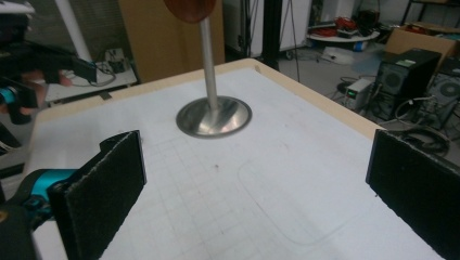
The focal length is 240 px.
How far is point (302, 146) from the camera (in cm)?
38.0
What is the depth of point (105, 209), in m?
0.066
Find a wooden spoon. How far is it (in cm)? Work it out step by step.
Pixel: (193, 14)
Edge pixels: (170, 11), (211, 11)
Size in pixels = 211 − 170 = 41 px
Actual size ≈ 5.3 cm
Distance from the camera = focal length × actual size ÷ size in pixels = 240 × 5.3 ÷ 41 = 31.0 cm
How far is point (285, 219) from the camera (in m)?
0.277
